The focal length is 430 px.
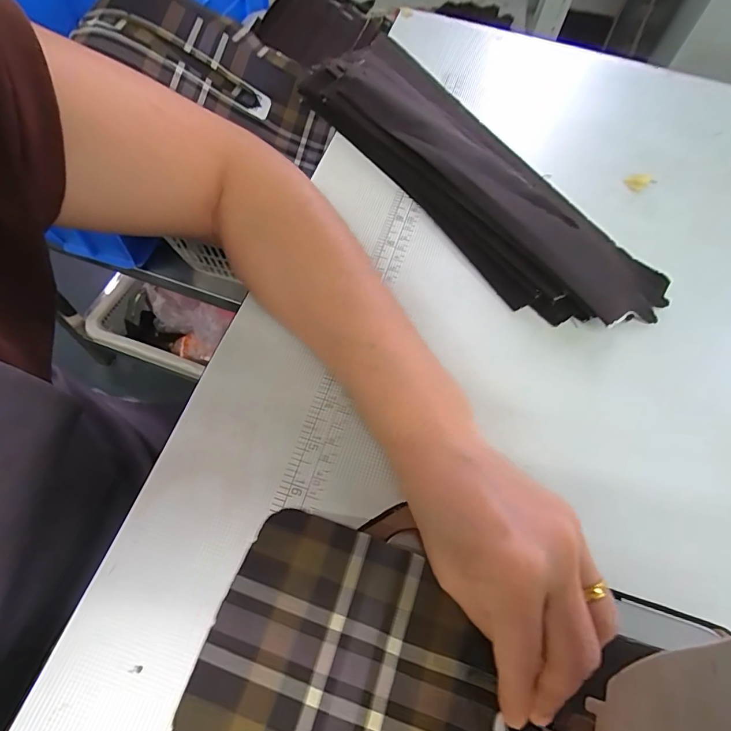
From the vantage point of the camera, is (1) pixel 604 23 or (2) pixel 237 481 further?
(1) pixel 604 23

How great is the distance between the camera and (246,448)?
236mm

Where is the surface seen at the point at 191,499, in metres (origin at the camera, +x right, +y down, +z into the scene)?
(-0.089, 0.068, 0.220)

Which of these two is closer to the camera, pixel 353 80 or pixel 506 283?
pixel 506 283

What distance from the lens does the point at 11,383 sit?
177mm

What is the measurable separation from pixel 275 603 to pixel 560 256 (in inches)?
10.23

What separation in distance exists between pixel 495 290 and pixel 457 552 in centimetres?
18.0

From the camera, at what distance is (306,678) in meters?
0.188

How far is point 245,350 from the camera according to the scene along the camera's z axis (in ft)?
0.863

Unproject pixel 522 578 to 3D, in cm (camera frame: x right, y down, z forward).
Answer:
(5.5, 7.5, 15.2)

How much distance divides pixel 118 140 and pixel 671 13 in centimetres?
266.5

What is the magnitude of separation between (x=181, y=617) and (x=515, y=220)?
0.296m

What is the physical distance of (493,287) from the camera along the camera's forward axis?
29.0 centimetres

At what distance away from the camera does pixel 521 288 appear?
0.929 feet

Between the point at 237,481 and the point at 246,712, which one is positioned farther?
the point at 237,481

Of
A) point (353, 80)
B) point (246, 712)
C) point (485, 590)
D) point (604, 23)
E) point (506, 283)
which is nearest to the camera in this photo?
point (485, 590)

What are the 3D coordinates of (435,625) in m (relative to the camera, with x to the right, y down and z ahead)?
(0.031, 0.117, 0.194)

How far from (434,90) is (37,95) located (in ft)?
1.077

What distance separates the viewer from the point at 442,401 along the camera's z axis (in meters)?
0.208

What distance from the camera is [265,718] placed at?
181 mm

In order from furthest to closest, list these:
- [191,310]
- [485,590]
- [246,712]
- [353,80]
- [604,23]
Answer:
[604,23] → [191,310] → [353,80] → [246,712] → [485,590]

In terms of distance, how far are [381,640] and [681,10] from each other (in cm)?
276.6

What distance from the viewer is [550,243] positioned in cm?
28.3
